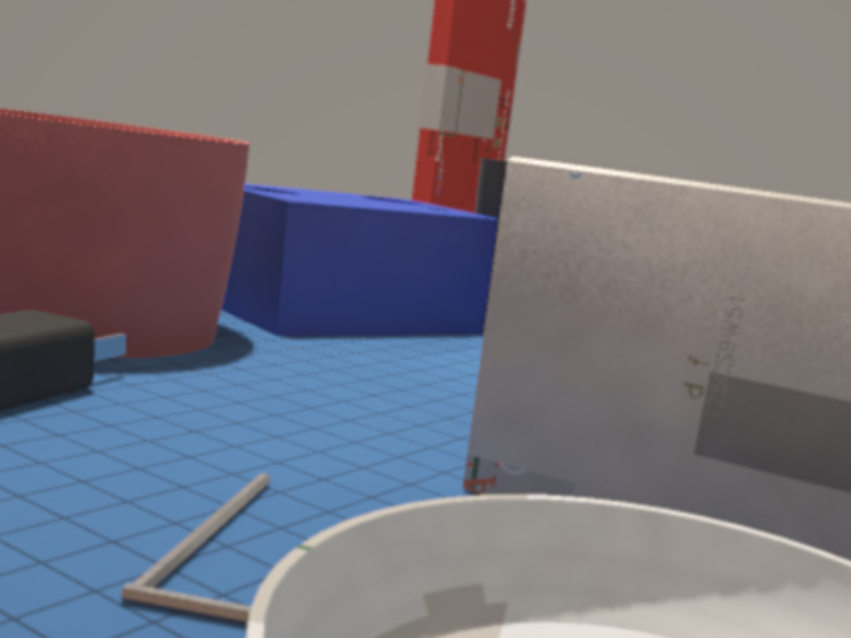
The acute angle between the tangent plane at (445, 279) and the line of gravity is 0 deg.
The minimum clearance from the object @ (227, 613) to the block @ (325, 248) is 17.1 cm.
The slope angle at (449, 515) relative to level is 86 deg.
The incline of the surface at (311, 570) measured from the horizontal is 83 deg.
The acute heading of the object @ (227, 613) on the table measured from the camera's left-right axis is 79 deg.
